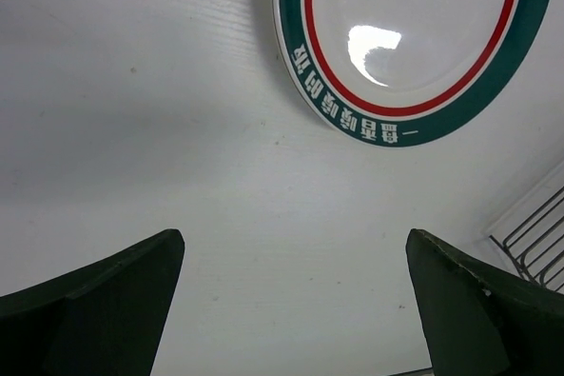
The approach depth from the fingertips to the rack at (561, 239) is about 0.164 m.
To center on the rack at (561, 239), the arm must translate right.
